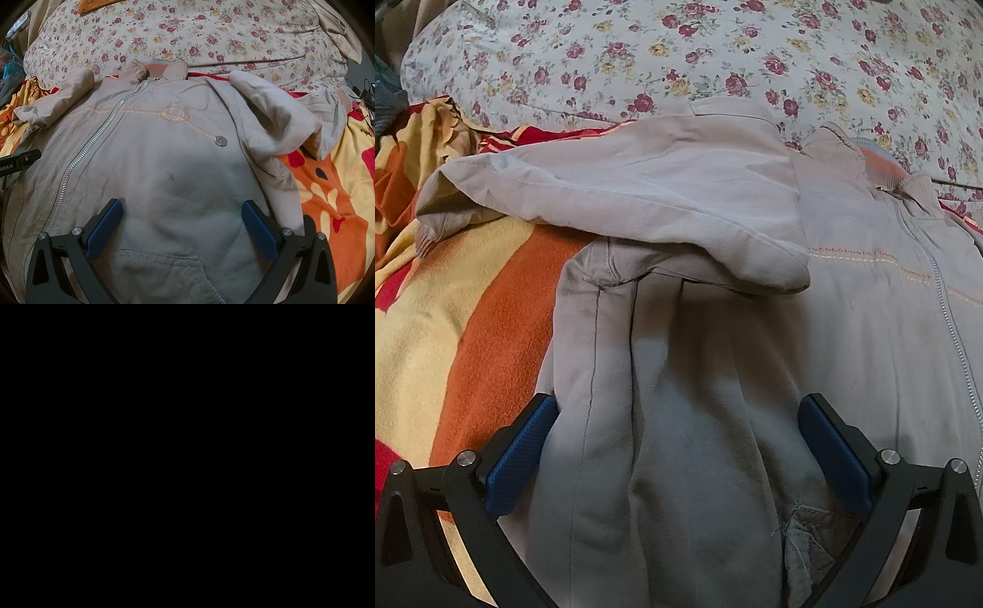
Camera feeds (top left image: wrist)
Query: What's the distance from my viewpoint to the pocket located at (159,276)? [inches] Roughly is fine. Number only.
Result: 3
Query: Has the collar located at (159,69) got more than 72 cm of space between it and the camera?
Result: No
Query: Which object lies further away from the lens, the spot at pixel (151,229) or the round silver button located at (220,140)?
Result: round silver button located at (220,140)
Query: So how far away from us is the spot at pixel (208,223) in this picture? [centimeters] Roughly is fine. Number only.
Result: 10
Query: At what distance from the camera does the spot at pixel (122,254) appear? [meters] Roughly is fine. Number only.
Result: 0.08
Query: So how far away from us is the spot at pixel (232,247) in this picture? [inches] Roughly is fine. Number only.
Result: 3
